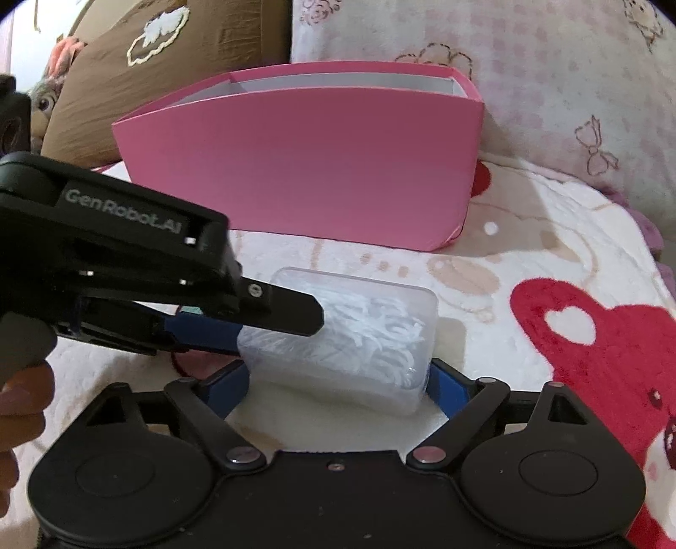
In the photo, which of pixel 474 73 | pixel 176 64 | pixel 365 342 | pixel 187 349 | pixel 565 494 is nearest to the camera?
pixel 565 494

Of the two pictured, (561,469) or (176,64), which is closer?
(561,469)

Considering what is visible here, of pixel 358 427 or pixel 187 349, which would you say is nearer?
pixel 358 427

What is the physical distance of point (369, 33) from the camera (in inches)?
10.47

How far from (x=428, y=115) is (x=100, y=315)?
189 mm

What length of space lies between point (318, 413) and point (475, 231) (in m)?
0.176

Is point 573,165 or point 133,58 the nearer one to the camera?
point 573,165

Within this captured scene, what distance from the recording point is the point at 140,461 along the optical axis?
0.049m

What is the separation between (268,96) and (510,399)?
0.615ft

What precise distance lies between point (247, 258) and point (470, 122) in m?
0.166

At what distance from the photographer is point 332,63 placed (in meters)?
0.285

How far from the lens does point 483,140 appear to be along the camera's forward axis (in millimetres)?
302

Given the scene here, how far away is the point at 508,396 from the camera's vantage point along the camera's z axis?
8.0cm

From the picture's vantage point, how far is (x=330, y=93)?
0.146 m

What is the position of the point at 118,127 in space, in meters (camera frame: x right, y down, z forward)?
(-0.177, -0.136, 0.186)

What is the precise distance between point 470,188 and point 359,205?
0.070 meters

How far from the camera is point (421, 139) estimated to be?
0.152 m

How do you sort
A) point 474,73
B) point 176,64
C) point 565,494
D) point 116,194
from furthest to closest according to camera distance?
point 176,64, point 474,73, point 116,194, point 565,494

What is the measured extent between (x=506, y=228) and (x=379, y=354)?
0.559 ft

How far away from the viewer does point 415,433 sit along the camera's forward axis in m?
0.119

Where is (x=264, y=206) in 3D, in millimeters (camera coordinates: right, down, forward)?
(-51, -62, 217)

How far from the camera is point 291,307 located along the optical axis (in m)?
0.117

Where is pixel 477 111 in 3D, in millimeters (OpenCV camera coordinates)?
(74, -94, 131)
